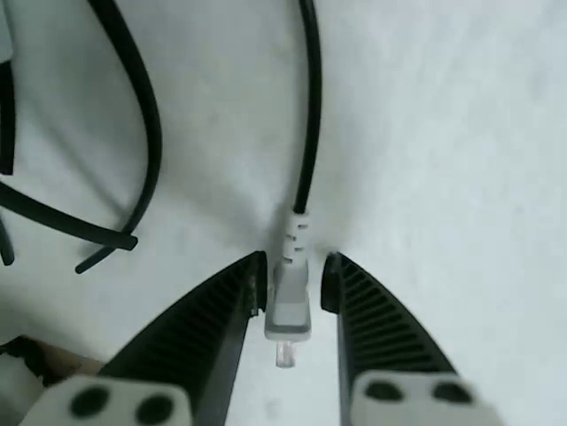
**Does pixel [17, 105] lie beyond 160mm of the camera? Yes or no?**
no

**What's the distance from my viewpoint to pixel [215, 122]? Use a full sentence.**
The distance from the camera to pixel [215, 122] comes out to 108mm.

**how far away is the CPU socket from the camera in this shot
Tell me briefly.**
This photo doesn't show any CPU socket.

**distance camera the white plug
Tell me briefly.**
From the lens, the white plug is about 123mm away.

